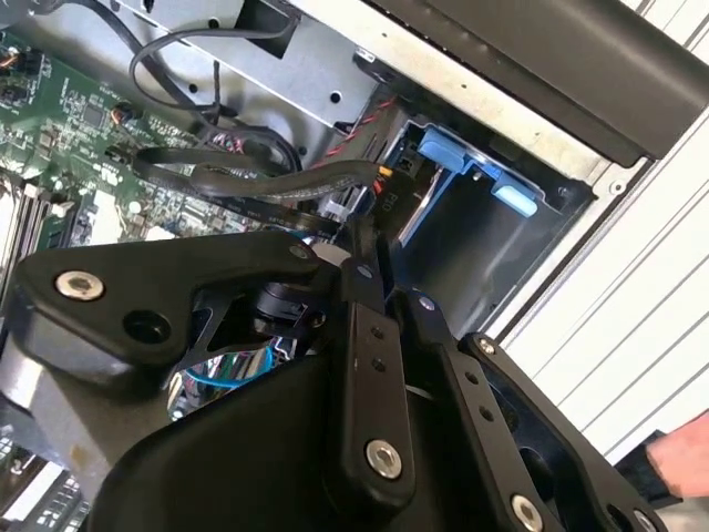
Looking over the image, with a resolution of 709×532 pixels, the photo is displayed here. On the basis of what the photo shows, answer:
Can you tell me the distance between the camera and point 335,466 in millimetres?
64

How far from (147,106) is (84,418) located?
279 mm

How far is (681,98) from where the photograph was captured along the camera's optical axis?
13.3cm

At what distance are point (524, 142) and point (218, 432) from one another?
0.124 metres

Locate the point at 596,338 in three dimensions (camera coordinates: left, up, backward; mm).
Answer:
(-199, -61, -356)

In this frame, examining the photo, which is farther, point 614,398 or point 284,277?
point 614,398

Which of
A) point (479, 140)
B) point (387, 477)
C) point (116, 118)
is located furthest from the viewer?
point (116, 118)

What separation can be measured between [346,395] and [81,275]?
0.049 m

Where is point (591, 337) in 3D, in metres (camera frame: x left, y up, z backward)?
(-0.194, -0.060, -0.356)

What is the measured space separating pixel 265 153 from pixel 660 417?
0.407 metres

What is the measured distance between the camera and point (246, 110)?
0.947 feet

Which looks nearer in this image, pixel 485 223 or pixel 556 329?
pixel 485 223

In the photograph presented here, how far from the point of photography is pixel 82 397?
0.214ft

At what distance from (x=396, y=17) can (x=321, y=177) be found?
0.177 feet

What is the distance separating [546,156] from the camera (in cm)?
14.2

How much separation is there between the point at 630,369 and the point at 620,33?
1.060 ft

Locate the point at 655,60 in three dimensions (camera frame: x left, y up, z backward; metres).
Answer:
(-0.091, 0.062, -0.131)

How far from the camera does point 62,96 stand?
0.935 ft

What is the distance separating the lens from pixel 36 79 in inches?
11.07

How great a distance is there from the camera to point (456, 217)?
0.269 meters

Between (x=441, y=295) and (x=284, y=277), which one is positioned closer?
(x=284, y=277)

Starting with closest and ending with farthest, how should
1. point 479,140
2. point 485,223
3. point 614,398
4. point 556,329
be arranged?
point 479,140 < point 485,223 < point 556,329 < point 614,398

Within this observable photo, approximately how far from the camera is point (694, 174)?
299 mm
